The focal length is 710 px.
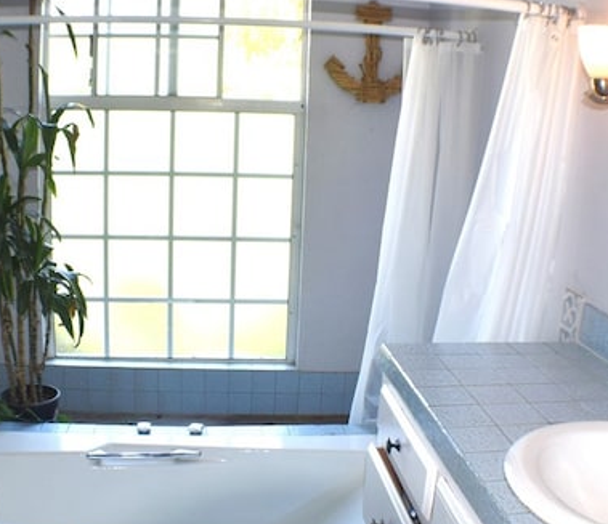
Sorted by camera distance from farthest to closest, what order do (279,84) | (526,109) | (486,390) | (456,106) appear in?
(279,84) → (456,106) → (526,109) → (486,390)

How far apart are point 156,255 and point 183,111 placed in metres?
0.70

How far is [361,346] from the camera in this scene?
348 cm

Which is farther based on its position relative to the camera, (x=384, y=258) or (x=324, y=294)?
(x=324, y=294)

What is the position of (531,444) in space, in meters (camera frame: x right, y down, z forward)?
(0.40, 0.32, 1.24)

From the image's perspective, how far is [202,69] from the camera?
10.8 feet

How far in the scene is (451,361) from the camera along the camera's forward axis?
167 centimetres

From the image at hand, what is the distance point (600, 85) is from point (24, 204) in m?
2.24

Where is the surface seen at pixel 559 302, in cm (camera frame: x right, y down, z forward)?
(69, 11, 194)

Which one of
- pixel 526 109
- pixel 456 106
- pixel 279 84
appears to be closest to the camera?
pixel 526 109

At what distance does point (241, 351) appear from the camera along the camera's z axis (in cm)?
358

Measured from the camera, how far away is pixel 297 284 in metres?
3.49

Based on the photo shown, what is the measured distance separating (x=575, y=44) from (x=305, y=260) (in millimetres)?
1786

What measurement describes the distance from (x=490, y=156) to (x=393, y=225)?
2.23 feet

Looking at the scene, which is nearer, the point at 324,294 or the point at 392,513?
the point at 392,513

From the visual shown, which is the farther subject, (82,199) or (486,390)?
(82,199)

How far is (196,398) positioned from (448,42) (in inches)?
78.8

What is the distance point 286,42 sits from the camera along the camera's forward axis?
10.8 ft

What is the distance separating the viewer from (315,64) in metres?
3.22

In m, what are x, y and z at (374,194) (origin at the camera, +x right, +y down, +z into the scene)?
(0.33, -0.32, 3.38)

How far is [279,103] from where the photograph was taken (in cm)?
331

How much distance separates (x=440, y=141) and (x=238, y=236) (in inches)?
47.6

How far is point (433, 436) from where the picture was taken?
138 cm
